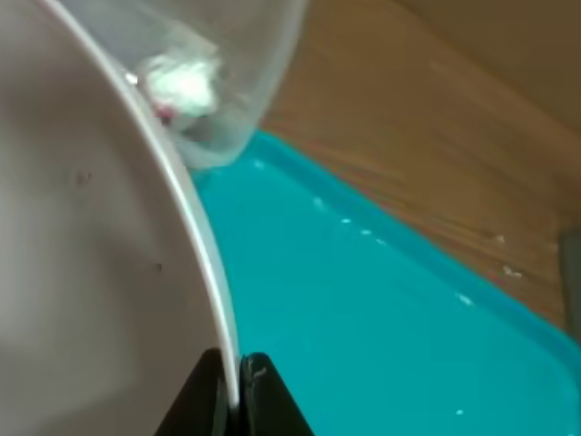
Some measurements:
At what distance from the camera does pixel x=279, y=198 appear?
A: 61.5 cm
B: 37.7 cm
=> B
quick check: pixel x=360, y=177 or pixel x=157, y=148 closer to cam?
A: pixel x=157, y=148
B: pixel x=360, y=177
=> A
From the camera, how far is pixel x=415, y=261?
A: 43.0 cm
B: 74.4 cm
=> A
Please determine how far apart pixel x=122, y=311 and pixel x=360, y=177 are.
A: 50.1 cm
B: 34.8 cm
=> B
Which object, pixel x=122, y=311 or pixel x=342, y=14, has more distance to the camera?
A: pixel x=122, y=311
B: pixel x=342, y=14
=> B
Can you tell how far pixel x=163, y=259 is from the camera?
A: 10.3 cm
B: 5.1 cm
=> A
